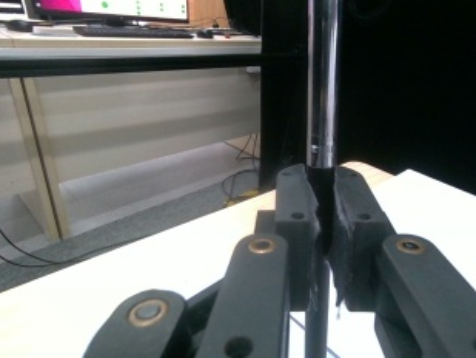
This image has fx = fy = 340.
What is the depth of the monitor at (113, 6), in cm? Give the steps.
Real span ≈ 60.3 cm
Opposite edges: (30, 6), (187, 6)
Apparent span = 187 − 30 = 157 px
Depth = focal length × real span ÷ apparent span = 340 × 60.3 ÷ 157 = 130.6 cm
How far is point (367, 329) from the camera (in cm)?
25.9
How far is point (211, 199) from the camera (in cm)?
169.8
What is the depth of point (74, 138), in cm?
120.7
